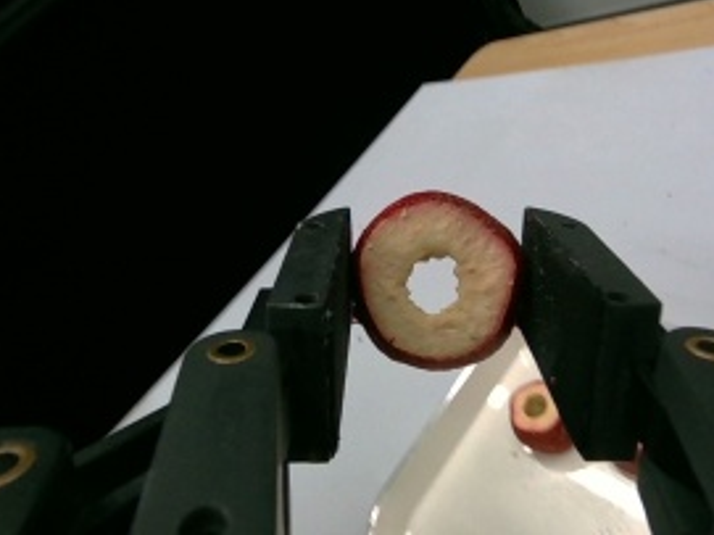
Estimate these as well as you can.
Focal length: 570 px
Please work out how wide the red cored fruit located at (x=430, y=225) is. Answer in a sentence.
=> The real-world width of the red cored fruit located at (x=430, y=225) is close to 23 mm.
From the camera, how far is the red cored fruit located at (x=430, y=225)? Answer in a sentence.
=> The distance between the camera and the red cored fruit located at (x=430, y=225) comes out to 80 mm.
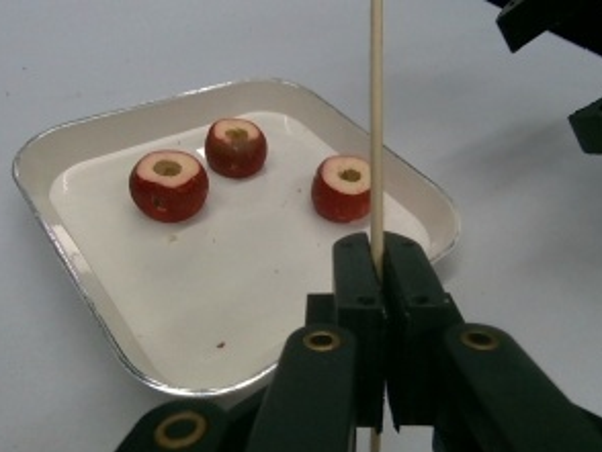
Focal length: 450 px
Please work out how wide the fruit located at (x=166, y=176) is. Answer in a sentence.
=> The real-world width of the fruit located at (x=166, y=176) is close to 30 mm.
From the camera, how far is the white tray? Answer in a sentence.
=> The distance between the camera and the white tray comes out to 170 mm.
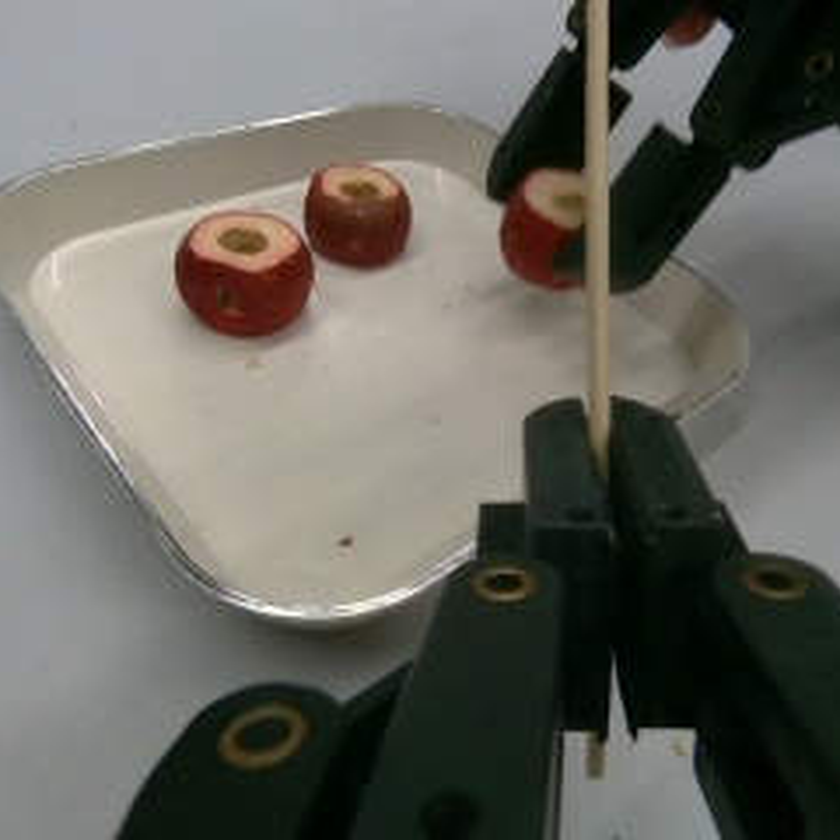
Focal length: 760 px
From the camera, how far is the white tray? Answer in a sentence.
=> The distance between the camera and the white tray comes out to 166 mm.
